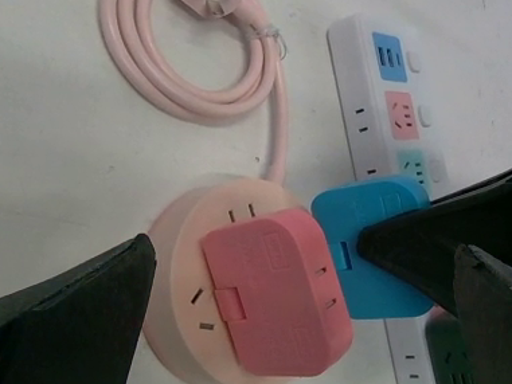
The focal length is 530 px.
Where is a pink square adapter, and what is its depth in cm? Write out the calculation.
Pixel: (278, 296)
Endpoints: (255, 218), (302, 375)
Apparent span = √((302 - 255)² + (375 - 218)²) = 164 px
Physical span ≈ 6.4 cm
Depth = focal length · physical span / apparent span = 530 · 6.4 / 164 = 20.7 cm
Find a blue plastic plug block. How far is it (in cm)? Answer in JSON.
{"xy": [347, 208], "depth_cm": 24.4}
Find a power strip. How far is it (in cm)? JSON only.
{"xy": [376, 59], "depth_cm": 35.7}
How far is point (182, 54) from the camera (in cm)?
27.5
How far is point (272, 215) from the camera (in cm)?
19.7
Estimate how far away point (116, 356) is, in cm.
12.5
